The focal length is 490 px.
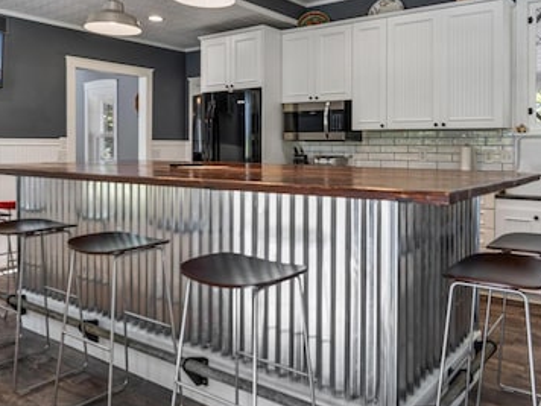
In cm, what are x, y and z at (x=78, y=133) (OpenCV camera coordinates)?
(-296, -111, 811)

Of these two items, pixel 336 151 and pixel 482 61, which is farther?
pixel 336 151

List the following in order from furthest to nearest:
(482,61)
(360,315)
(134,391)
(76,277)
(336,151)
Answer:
(336,151)
(482,61)
(76,277)
(134,391)
(360,315)

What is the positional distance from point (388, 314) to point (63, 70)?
16.4 ft

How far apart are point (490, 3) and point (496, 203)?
5.24ft

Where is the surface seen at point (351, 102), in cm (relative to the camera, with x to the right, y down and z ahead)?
(78, -96, 460)

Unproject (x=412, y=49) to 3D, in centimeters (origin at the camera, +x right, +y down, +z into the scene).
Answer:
(125, -134, 415)

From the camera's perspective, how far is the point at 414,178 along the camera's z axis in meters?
1.80

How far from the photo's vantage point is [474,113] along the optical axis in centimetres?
387

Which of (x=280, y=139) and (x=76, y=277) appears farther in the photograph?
(x=280, y=139)

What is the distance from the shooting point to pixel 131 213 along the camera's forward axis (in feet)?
8.97

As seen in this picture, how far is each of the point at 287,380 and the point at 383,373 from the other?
0.45 m

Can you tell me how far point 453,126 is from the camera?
3.99 metres

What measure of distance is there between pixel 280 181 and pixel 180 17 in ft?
12.6

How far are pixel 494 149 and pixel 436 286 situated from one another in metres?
2.54

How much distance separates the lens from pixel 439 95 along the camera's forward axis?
13.2 feet

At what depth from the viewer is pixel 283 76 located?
200 inches

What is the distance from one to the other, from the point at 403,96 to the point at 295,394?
10.0 feet

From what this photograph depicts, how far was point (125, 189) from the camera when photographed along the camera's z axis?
2757mm

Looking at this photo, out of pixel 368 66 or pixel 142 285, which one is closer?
pixel 142 285

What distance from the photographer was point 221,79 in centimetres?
529

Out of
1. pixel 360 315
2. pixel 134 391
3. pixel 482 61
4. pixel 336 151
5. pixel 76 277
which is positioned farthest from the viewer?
pixel 336 151

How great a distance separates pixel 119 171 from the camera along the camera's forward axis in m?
2.56
